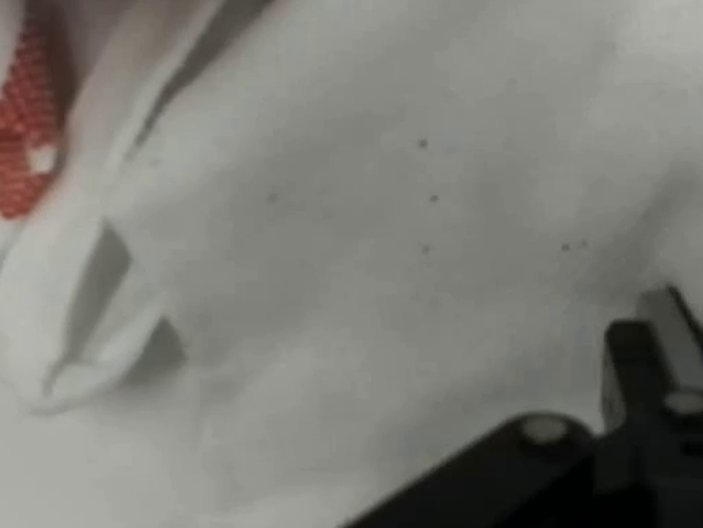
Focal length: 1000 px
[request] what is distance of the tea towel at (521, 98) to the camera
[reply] 163 mm
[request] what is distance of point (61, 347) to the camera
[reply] 174 mm
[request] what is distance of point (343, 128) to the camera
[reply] 164 mm
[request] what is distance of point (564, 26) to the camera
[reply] 158 mm
